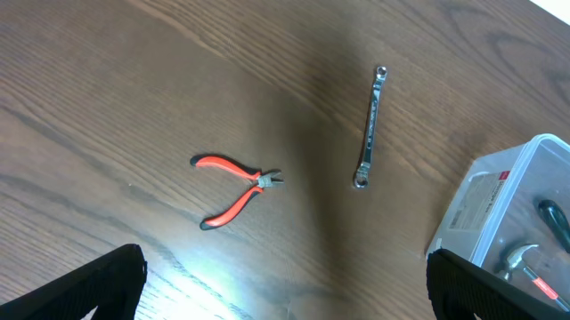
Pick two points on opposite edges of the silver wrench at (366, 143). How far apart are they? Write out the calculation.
Real span: about 17.0 cm
Endpoints: (359, 188), (380, 67)
Apparent span = sqrt((380 - 359)^2 + (188 - 67)^2) = 123 px
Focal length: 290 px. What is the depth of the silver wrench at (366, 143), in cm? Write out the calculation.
Distance = focal length * real span / apparent span = 290 * 17.0 / 123 = 40.1 cm
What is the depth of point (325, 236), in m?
0.35
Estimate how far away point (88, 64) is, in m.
0.35
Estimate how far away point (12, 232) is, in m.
0.31
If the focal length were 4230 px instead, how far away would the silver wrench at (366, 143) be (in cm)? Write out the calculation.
Distance = focal length * real span / apparent span = 4230 * 17.0 / 123 = 584.6 cm
